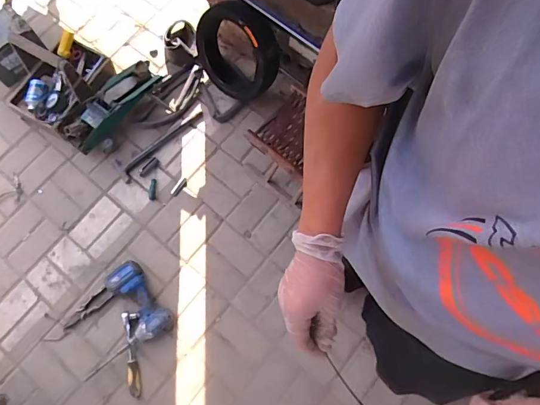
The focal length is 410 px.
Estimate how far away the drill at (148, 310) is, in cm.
129.6
